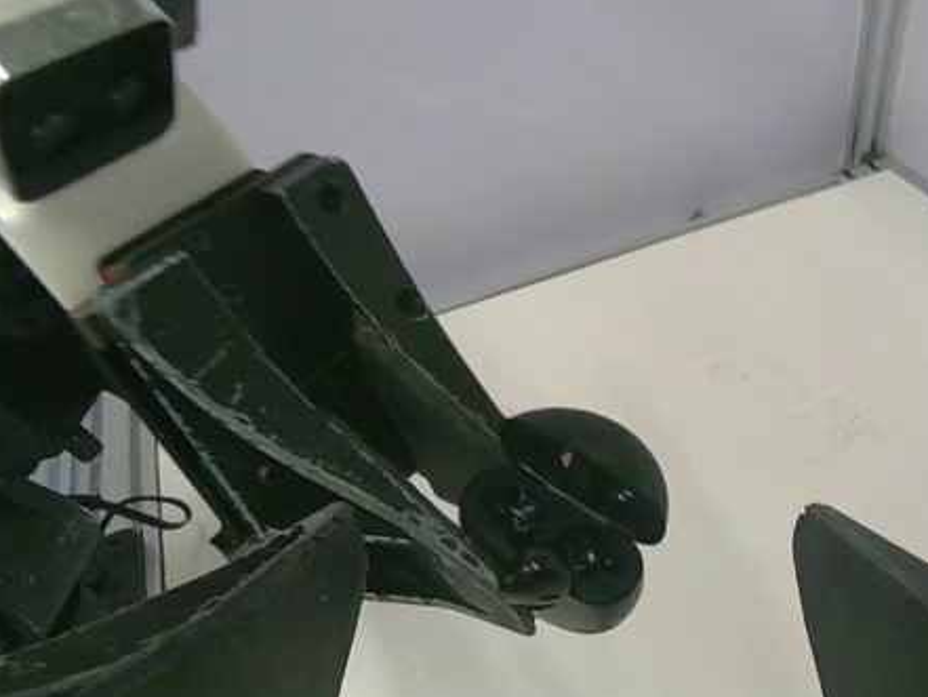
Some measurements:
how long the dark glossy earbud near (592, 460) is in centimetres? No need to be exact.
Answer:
4
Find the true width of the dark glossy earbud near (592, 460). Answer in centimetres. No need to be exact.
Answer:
2
